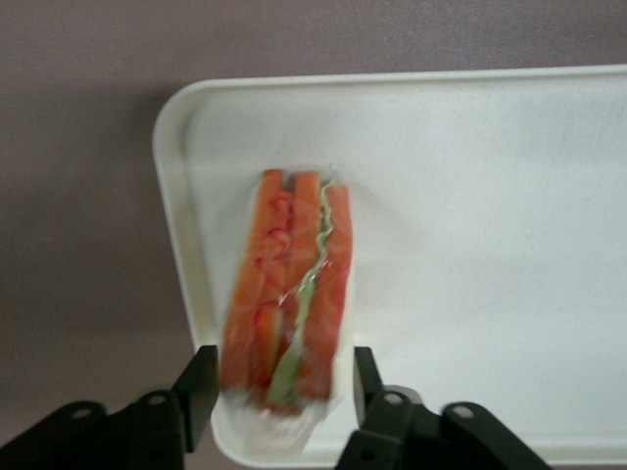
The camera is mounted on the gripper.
range to the cream tray located at (490, 246): 217 mm
the surface at (405, 348) depth estimate: 247 mm
est. distance the surface at (325, 426) to the surface at (172, 309): 138 mm
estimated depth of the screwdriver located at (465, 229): Not in view
